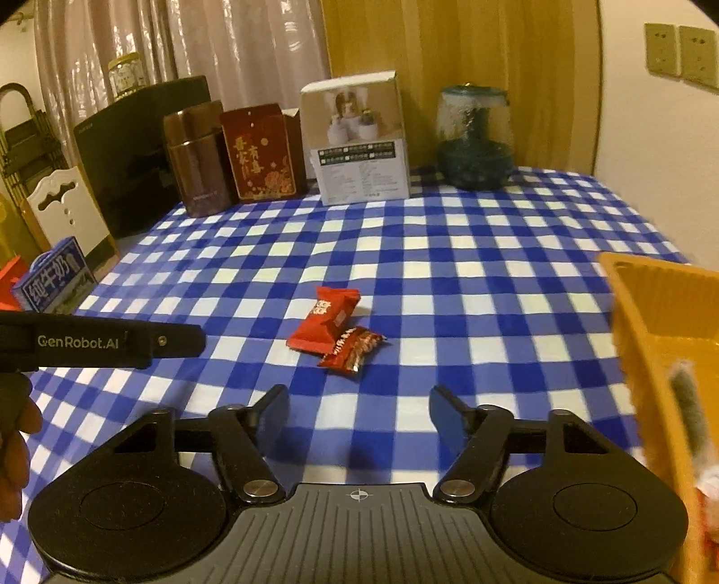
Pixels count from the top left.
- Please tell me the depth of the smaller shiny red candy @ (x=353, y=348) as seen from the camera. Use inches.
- 9.8 inches
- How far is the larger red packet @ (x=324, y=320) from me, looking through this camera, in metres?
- 0.262 metres
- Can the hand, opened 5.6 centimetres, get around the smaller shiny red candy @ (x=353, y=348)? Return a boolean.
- True
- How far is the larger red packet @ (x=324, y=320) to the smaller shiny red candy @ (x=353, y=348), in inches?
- 1.3 inches
